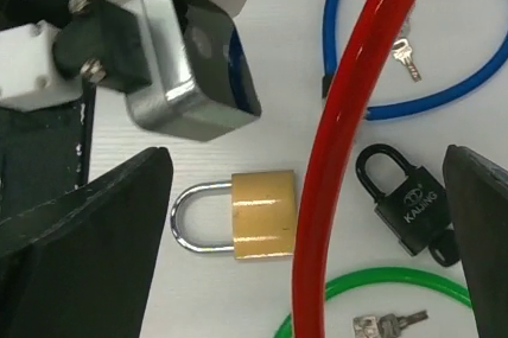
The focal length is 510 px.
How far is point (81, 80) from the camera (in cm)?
13.4
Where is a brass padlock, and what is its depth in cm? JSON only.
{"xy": [265, 206], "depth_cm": 40.0}
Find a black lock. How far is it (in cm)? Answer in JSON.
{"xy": [411, 209], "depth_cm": 39.6}
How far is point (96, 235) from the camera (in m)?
0.099
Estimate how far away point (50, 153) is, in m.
0.420
